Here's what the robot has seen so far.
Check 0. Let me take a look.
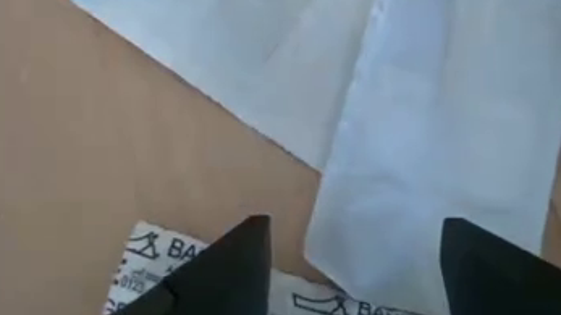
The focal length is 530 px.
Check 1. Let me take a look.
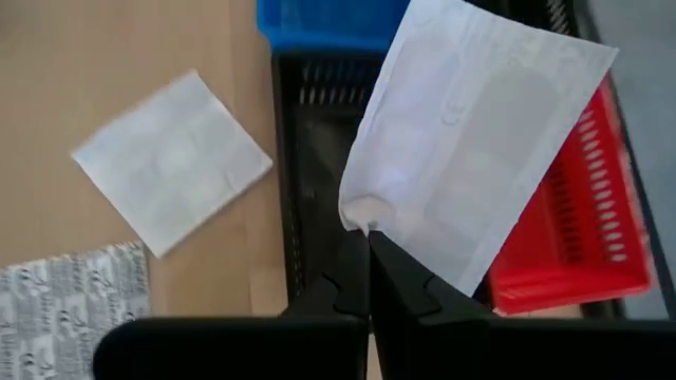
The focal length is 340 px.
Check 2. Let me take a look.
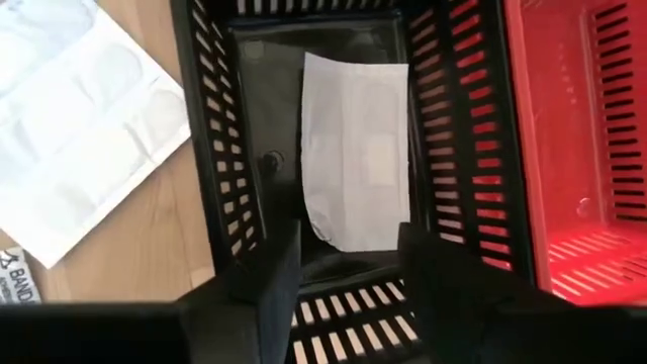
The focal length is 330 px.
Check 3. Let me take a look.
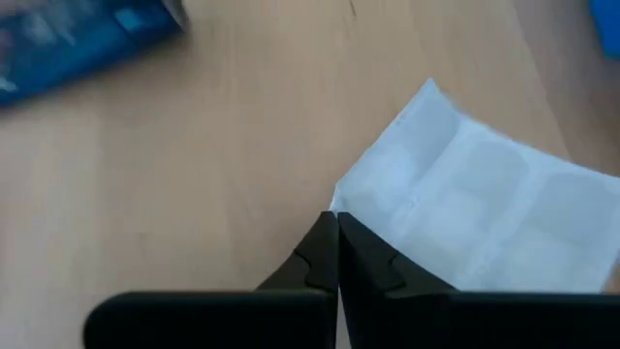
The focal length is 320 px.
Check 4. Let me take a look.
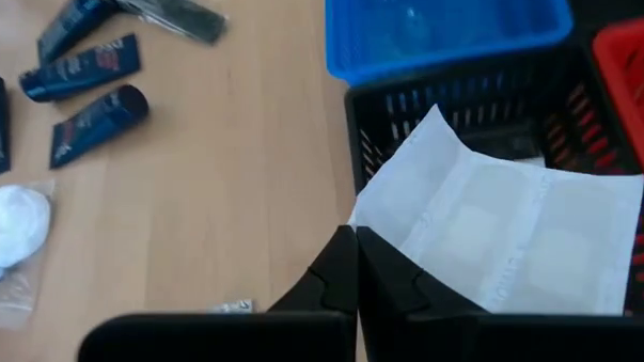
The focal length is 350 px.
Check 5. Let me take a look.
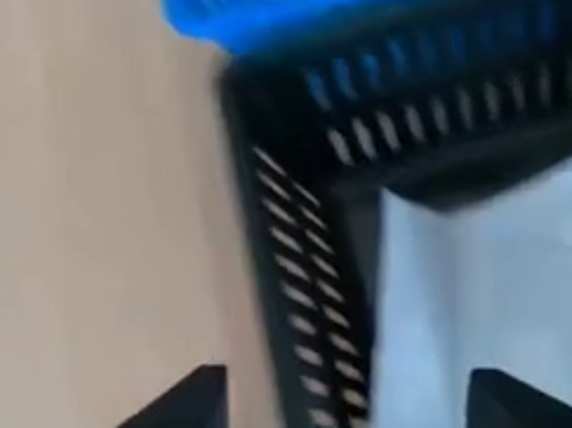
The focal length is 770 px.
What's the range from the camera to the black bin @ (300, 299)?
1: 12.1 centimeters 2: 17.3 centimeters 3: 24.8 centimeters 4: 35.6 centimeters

2

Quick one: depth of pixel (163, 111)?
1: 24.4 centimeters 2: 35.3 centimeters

1

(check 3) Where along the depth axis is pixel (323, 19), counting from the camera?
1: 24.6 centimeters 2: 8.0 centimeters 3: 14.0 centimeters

3

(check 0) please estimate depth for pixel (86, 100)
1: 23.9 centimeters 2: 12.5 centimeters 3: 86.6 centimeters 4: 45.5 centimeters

2

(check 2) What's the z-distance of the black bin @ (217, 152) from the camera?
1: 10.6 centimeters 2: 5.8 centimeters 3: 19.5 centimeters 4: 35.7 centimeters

1

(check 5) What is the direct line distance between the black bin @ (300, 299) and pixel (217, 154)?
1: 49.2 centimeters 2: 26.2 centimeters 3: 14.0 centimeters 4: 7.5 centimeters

4

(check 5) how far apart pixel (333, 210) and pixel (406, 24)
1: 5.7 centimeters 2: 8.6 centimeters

1

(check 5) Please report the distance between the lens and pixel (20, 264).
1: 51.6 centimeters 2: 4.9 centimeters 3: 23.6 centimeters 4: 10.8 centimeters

3

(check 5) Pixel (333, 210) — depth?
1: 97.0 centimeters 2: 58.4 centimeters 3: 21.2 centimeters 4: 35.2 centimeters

3

